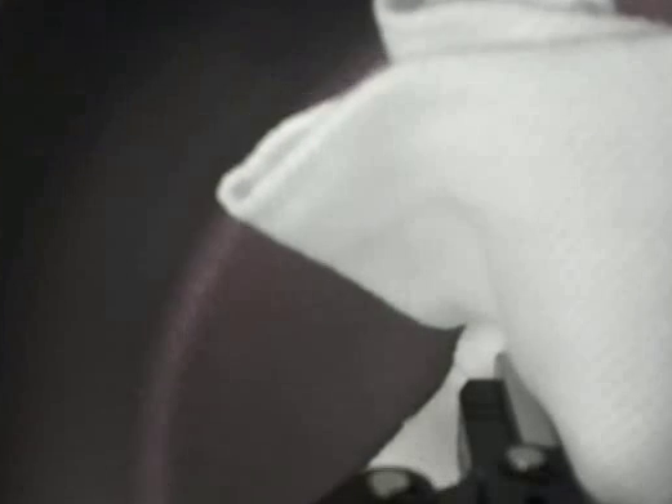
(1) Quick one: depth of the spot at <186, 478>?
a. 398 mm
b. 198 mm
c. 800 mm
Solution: b.
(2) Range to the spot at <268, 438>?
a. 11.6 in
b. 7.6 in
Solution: b.
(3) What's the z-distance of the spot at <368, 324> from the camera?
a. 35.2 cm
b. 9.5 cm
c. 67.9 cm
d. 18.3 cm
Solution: d.
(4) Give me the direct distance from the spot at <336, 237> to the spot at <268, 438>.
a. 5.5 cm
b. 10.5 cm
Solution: a.
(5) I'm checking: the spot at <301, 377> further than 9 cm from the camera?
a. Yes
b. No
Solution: a.
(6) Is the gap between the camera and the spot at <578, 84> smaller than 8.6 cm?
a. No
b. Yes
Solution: a.
